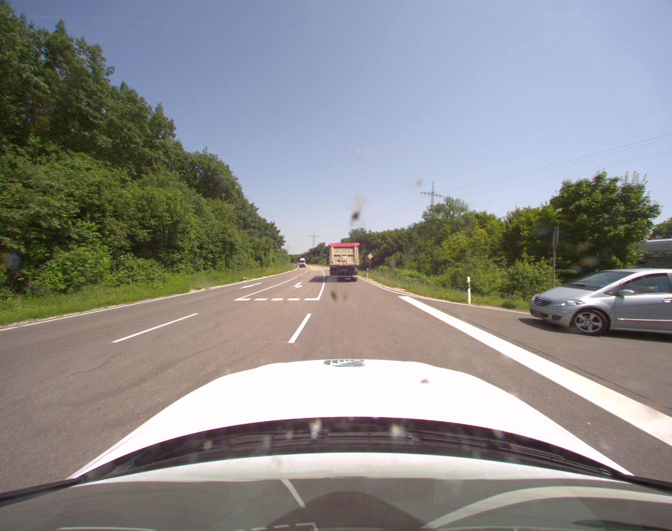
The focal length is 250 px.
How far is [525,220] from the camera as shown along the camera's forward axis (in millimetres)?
22034

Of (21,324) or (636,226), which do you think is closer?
(21,324)

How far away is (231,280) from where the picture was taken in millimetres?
23853

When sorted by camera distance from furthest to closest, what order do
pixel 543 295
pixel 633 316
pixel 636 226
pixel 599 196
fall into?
pixel 599 196 > pixel 636 226 > pixel 543 295 > pixel 633 316

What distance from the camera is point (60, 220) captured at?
12.2m

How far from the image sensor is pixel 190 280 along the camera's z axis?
2005cm

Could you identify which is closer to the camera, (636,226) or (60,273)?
(60,273)

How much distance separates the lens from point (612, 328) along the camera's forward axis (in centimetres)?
557

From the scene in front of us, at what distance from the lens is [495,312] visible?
8.36 metres

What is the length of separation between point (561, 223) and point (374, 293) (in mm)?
16337

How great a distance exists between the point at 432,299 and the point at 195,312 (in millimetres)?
9323

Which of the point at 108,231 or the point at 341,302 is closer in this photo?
the point at 341,302

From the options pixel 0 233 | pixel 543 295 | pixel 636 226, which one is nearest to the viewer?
pixel 543 295

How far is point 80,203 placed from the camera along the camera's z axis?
13419mm

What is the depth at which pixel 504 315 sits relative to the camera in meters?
7.83

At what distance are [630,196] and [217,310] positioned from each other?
2370cm

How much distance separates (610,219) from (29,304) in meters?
28.5

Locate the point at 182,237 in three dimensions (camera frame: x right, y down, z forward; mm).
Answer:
(-13677, -2271, 21777)

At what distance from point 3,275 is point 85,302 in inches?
135

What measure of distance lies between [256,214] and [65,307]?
71.8m

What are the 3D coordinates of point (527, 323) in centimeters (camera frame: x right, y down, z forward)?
(502, 159, 675)

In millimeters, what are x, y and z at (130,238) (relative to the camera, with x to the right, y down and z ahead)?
(-14450, -1735, 17269)

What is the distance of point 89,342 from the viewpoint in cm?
522
